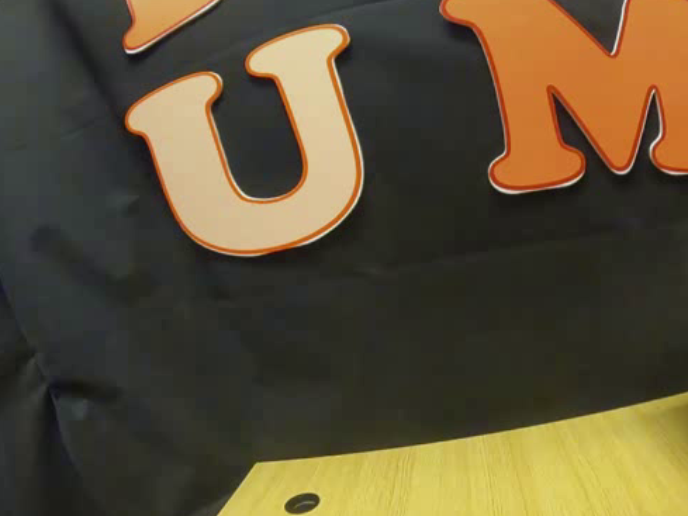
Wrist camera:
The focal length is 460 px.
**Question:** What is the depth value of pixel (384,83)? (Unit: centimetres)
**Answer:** 19.8 cm

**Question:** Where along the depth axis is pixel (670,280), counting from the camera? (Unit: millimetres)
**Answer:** 195 mm

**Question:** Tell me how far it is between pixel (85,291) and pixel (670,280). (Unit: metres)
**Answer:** 0.349 m

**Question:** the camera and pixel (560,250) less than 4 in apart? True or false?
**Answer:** False

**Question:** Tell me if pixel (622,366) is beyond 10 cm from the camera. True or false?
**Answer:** True

